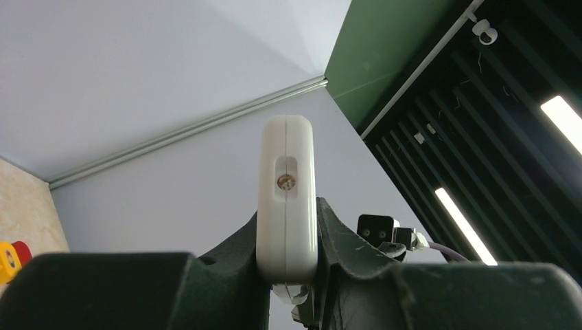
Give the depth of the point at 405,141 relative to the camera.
257.0 cm
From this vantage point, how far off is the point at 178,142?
95.6 cm
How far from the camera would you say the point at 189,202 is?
88.9 cm
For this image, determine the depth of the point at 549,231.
187.8 cm
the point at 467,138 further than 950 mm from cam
yes
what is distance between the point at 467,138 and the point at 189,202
197.5 cm
